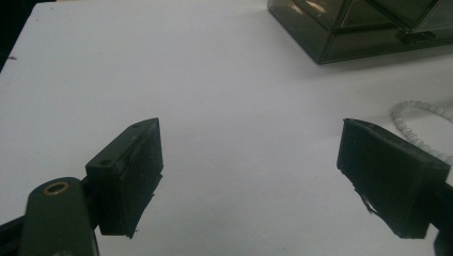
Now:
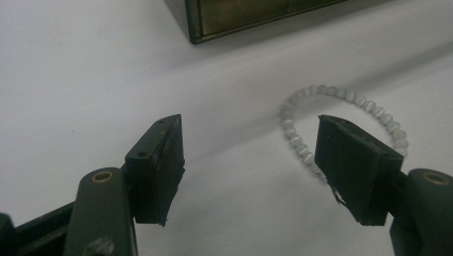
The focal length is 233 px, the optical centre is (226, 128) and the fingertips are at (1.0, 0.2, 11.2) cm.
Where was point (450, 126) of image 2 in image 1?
out of view
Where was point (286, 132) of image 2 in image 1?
[400, 128]
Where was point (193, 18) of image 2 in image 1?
[329, 46]
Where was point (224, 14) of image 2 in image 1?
[348, 45]
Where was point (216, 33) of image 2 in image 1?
[337, 58]
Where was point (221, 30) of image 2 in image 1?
[341, 57]
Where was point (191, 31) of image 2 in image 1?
[323, 54]
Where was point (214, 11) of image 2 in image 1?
[342, 42]
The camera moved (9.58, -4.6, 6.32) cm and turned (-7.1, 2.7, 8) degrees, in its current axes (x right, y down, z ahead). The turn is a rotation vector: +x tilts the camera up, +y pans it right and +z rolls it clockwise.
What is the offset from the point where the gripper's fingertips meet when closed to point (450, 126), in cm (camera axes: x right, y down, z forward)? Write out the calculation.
Match in image 1: out of view, so can't triangulate
Depth ~ 13.6 cm
Right of the camera = (x - centre x) * depth / focal length = (450 - 226) * 13.6 / 233 = 13.1 cm
Down from the camera = (y - centre y) * depth / focal length = (126 - 128) * 13.6 / 233 = -0.1 cm
From the fingertips = (right, down, depth) - fingertips = (13.1, -0.1, 13.6) - (1.0, 0.2, 11.2) = (12.1, -0.3, 2.4) cm
Between the fingers? no
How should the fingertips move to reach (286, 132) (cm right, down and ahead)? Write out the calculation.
Match in image 1: (400, 128)
Lens distortion: small
With the camera's turn undone = (400, 128) rotated by (7.1, -2.7, -8) degrees = (382, 76)
Disparity in x = 382 - 286 = 96 px
Pixels from centre = 382 - 226 = 156 px
Depth = (focal length * move right - pixels from centre * move ahead) / disparity = (233 * 9.58 - 156 * 6.32) / 96 = (2232.14 - 985.92) / 96 = 1246.22 / 96 = 13.0 cm
Right of the camera = (x - centre x) * depth / focal length = (286 - 226) * 13.0 / 233 = 3.3 cm
Down from the camera = (y - centre y) * depth / focal length = (132 - 128) * 13.0 / 233 = 0.2 cm
From the fingertips = (right, down, depth) - fingertips = (3.3, 0.2, 13.0) - (1.0, 0.2, 11.2) = (2.3, 0.0, 1.8) cm
Between the fingers? no
